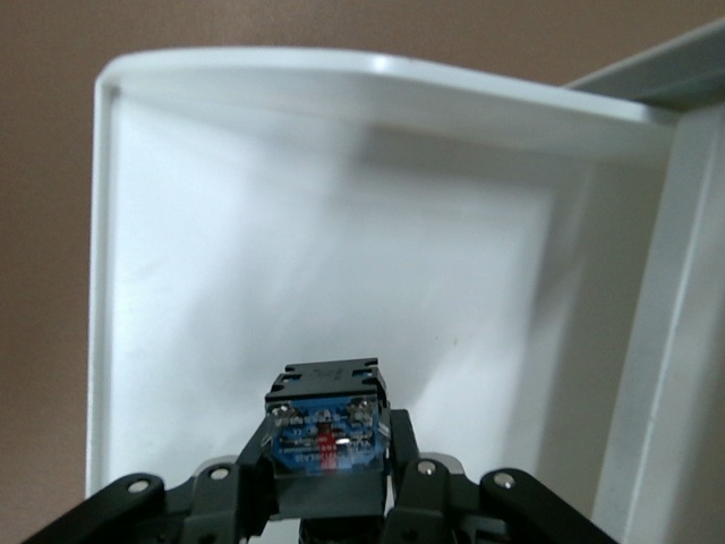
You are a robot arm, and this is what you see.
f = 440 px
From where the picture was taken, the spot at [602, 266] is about 8 inches away.
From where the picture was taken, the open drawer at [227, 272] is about 8 inches away.
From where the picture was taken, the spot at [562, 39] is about 10 inches away.
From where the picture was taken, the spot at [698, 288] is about 5 inches away.
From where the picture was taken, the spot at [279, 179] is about 8 inches away.
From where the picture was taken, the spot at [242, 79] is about 5 inches away.
